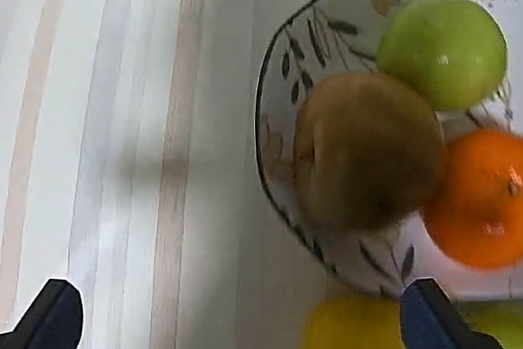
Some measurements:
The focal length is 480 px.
Would the brown pear mostly fit inside a crop of the image's left half? no
Which side edge of the frame is the green apple farthest from: right or left? left
Turn the image a quarter turn anticlockwise: which of the brown pear or the green apple is then nearer the right-hand edge? the brown pear
